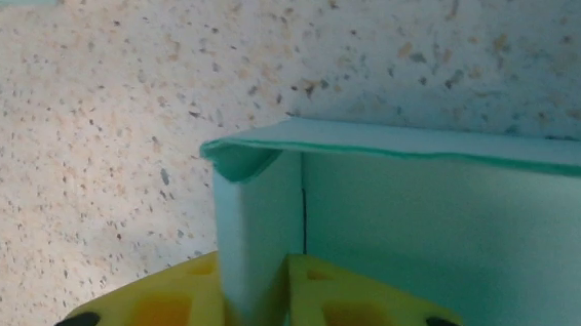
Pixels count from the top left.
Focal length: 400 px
From the hand camera's perspective, the box at pixel (258, 208) is offset from the gripper centerline by 2.8 centimetres up.
